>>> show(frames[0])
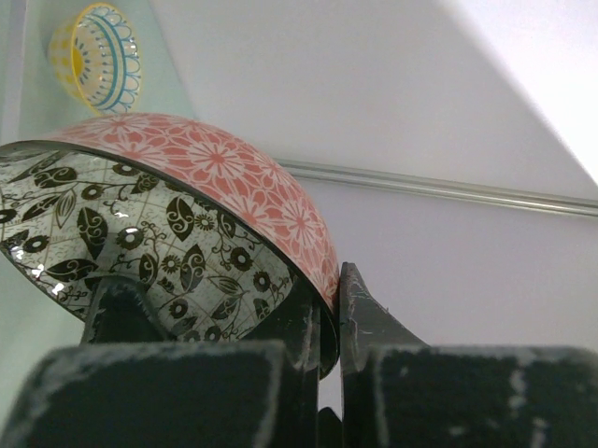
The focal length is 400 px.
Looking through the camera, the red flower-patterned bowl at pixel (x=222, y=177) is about 10.4 cm away.
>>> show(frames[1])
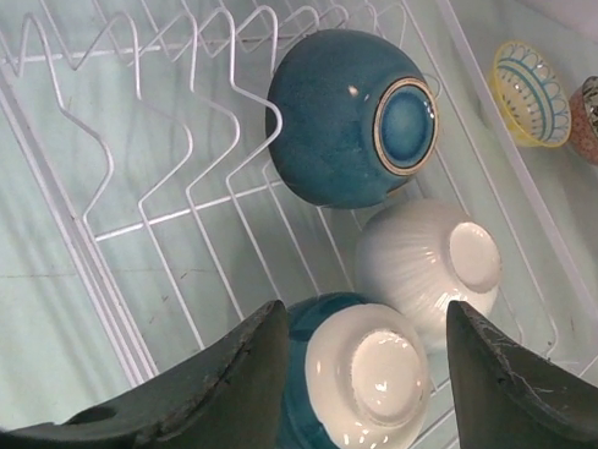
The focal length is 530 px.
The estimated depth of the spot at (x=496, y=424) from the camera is 8.1 cm.
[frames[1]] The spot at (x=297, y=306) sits 33.3 cm from the camera.
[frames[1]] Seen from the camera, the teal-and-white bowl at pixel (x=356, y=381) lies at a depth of 28.2 cm.
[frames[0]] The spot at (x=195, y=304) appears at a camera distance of 17.2 cm.
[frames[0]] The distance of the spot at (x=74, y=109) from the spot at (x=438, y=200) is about 67.5 cm.
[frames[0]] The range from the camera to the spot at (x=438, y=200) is 85.3 cm.
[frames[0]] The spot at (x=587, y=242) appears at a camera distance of 78.6 cm.
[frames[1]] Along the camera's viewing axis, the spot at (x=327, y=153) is 32.4 cm out.
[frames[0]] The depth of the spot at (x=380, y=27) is 56.3 cm.
